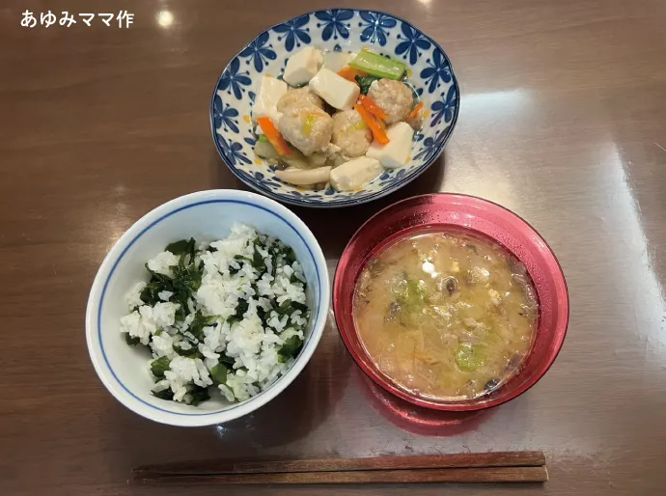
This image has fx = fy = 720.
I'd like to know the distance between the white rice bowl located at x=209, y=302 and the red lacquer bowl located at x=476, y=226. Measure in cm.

Around 15.3 cm.

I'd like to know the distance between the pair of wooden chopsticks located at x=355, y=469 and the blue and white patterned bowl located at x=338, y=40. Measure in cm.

Around 26.4 cm.

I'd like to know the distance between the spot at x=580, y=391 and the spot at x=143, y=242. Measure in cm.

Around 23.4 cm.

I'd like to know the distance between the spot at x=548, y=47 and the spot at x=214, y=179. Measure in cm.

Around 23.9 cm.

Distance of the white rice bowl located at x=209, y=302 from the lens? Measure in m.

Around 0.354 m.

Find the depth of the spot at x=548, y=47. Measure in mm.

Around 485 mm.

